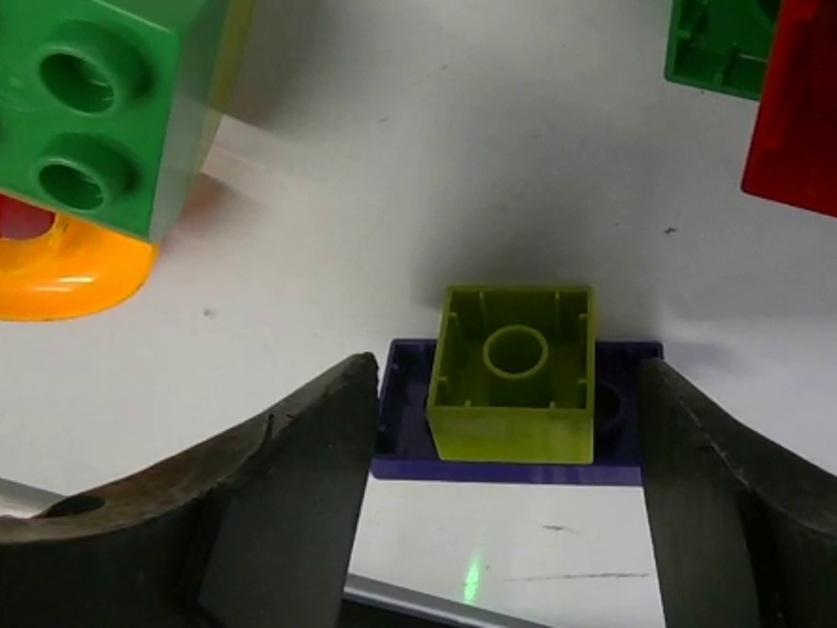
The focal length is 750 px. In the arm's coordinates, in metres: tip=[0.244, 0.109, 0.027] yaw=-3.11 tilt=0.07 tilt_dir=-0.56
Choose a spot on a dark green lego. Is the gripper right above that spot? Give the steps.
Dark green lego: at (44, 40)
Where the gripper would land: (504, 371)
Error right in the image ≈ -0.041 m
Error up in the image ≈ 0.084 m
Image right, in the arm's axes = (cos(yaw), sin(yaw)) = (cos(-3.11), sin(-3.11)) = (-1.000, -0.032)
Image up, in the arm's axes = (-sin(yaw), cos(yaw)) = (0.032, -1.000)
Move = error right × image right + error up × image up = -0.041 × (-1.000, -0.032) + 0.084 × (0.032, -1.000) = (0.044, -0.083) m
New position = tip + move = (0.244, 0.109) + (0.044, -0.083) = (0.288, 0.026) m
Distance to move = √(0.044² + (-0.083)²) = 0.094 m
Lined up (within 0.02 m)? 0.094 ≥ 0.02, so no
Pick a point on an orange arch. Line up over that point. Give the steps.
Orange arch: at (44, 275)
Where the gripper would land: (504, 371)
Error right in the image ≈ -0.078 m
Error up in the image ≈ 0.028 m
Image right, in the arm's axes = (cos(yaw), sin(yaw)) = (cos(-3.11), sin(-3.11)) = (-1.000, -0.032)
Image up, in the arm's axes = (-sin(yaw), cos(yaw)) = (0.032, -1.000)
Move = error right × image right + error up × image up = -0.078 × (-1.000, -0.032) + 0.028 × (0.032, -1.000) = (0.079, -0.026) m
New position = tip + move = (0.244, 0.109) + (0.079, -0.026) = (0.323, 0.083) m
Distance to move = √(0.079² + (-0.026)²) = 0.083 m
Already lined up (within 0.02 m)? 0.083 ≥ 0.02, so no
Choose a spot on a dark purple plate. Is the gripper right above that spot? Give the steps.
Dark purple plate: at (407, 432)
Where the gripper would land: (504, 371)
Error right in the image ≈ -0.021 m
Error up in the image ≈ -0.019 m
Image right, in the arm's axes = (cos(yaw), sin(yaw)) = (cos(-3.11), sin(-3.11)) = (-1.000, -0.032)
Image up, in the arm's axes = (-sin(yaw), cos(yaw)) = (0.032, -1.000)
Move = error right × image right + error up × image up = -0.021 × (-1.000, -0.032) + (-0.019) × (0.032, -1.000) = (0.020, 0.020) m
New position = tip + move = (0.244, 0.109) + (0.020, 0.020) = (0.264, 0.129) m
Distance to move = √(0.020² + 0.020²) = 0.028 m
Lined up (within 0.02 m)? 0.028 ≥ 0.02, so no
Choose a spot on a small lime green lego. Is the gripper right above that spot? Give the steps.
Small lime green lego: at (516, 369)
Where the gripper would land: (504, 371)
Error right in the image ≈ 0.003 m
Error up in the image ≈ -0.005 m
Image right, in the arm's axes = (cos(yaw), sin(yaw)) = (cos(-3.11), sin(-3.11)) = (-1.000, -0.032)
Image up, in the arm's axes = (-sin(yaw), cos(yaw)) = (0.032, -1.000)
Move = error right × image right + error up × image up = 0.003 × (-1.000, -0.032) + (-0.005) × (0.032, -1.000) = (-0.003, 0.005) m
New position = tip + move = (0.244, 0.109) + (-0.003, 0.005) = (0.241, 0.114) m
Distance to move = √((-0.003)² + 0.005²) = 0.006 m
Lined up (within 0.02 m)? 0.006 < 0.02, so yes
